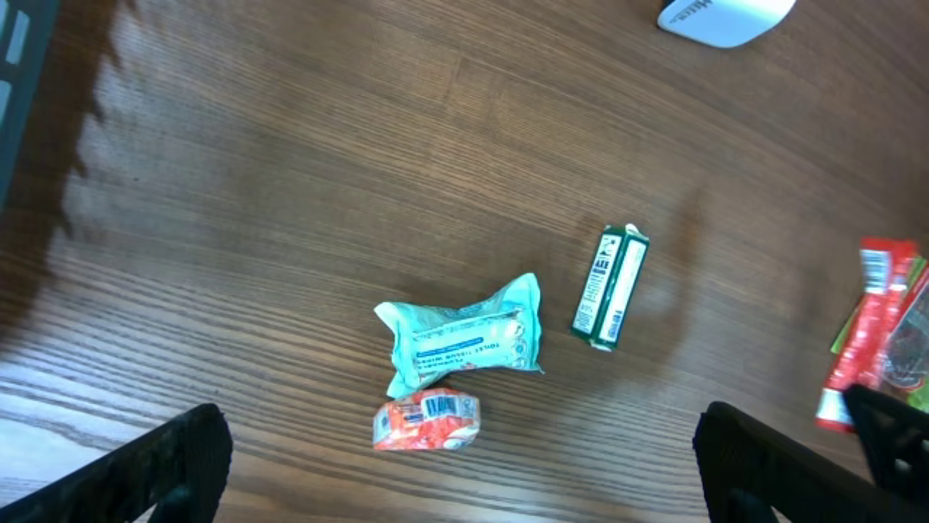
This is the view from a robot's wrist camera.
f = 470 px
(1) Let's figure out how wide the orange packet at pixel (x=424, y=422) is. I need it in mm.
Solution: 40 millimetres
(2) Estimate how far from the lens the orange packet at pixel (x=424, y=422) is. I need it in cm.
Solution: 32.8 centimetres
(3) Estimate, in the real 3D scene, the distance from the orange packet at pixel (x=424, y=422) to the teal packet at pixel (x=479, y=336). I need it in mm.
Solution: 71 millimetres
